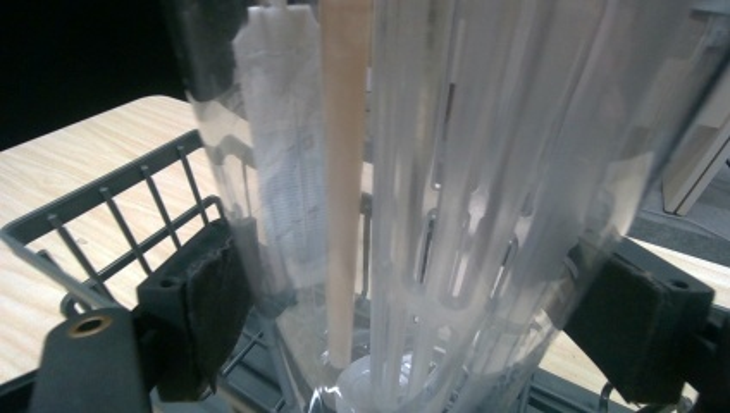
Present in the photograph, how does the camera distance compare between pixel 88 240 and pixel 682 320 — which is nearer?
pixel 682 320

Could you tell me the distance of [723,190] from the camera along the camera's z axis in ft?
4.650

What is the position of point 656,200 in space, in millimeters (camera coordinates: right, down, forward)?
(1079, -26, 1363)

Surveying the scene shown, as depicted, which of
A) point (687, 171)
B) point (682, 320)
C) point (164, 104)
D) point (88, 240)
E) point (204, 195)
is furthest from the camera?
point (687, 171)

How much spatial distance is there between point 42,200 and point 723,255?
1.647 m

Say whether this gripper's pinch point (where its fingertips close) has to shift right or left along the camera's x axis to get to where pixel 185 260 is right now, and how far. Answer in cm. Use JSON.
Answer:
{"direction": "left", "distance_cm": 4.3}

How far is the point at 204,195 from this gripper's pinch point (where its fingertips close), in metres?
0.250

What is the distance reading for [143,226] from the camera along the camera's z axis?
286mm

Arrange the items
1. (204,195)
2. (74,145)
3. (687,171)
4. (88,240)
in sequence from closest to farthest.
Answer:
1. (88,240)
2. (204,195)
3. (74,145)
4. (687,171)

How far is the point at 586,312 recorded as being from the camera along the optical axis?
0.080 metres

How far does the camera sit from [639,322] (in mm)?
67

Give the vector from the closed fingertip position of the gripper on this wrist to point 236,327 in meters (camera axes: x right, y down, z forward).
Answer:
(-0.037, 0.018, -0.030)

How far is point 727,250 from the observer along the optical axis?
118.1 centimetres

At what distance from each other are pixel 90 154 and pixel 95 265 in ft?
0.546

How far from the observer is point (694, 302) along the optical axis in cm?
6.3

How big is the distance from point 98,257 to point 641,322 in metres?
0.306

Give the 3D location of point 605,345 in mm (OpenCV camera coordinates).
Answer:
(49, 28, 75)

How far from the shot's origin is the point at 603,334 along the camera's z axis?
7.5 cm

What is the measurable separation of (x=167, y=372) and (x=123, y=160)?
35.4 cm

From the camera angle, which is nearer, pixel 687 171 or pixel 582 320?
pixel 582 320

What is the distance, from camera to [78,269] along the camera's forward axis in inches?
9.95

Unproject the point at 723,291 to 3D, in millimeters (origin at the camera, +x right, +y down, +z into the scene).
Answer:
(242, 56, 249)

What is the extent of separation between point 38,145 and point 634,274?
0.494 metres

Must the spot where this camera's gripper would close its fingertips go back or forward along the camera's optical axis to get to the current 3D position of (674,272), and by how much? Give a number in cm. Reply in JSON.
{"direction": "back", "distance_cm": 4.5}

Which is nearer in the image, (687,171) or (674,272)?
(674,272)

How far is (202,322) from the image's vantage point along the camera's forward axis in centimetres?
6.8
